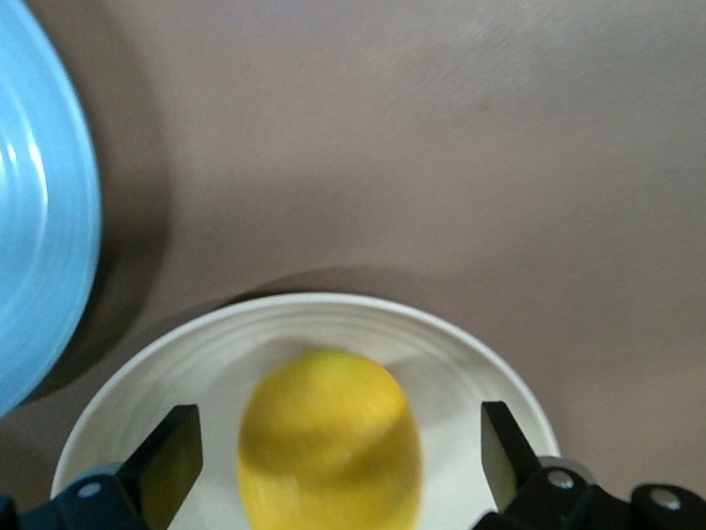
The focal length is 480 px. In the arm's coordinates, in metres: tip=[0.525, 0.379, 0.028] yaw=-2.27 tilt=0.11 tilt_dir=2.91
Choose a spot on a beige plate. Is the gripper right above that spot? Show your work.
Beige plate: pixel (470, 364)
Spot straight below the gripper: (342, 409)
Error right in the image ~ 0.049 m
Error up in the image ~ 0.005 m
Image right, in the arm's axes = (cos(yaw), sin(yaw)) = (cos(-2.27), sin(-2.27)) = (-0.644, -0.765)
Image up, in the arm's axes = (-sin(yaw), cos(yaw)) = (0.765, -0.644)
Move = error right * image right + error up * image up = 0.049 * (-0.644, -0.765) + 0.005 * (0.765, -0.644) = (-0.028, -0.041) m
Target = tip + move = (0.525, 0.379) + (-0.028, -0.041) = (0.497, 0.338) m
Distance to move = sqrt((-0.028)**2 + (-0.041)**2) = 0.050 m
Lined up (within 0.02 m)? 0.050 >= 0.02, so no
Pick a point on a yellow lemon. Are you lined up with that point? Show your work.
Yellow lemon: pixel (332, 436)
Spot straight below the gripper: (342, 409)
Error right in the image ~ -0.004 m
Error up in the image ~ -0.003 m
Image right, in the arm's axes = (cos(yaw), sin(yaw)) = (cos(-2.27), sin(-2.27)) = (-0.644, -0.765)
Image up, in the arm's axes = (-sin(yaw), cos(yaw)) = (0.765, -0.644)
Move = error right * image right + error up * image up = -0.004 * (-0.644, -0.765) + (-0.003) * (0.765, -0.644) = (0.000, 0.005) m
Target = tip + move = (0.525, 0.379) + (0.000, 0.005) = (0.525, 0.384) m
Distance to move = sqrt(0.000**2 + 0.005**2) = 0.005 m
Lined up (within 0.02 m)? 0.005 < 0.02, so yes
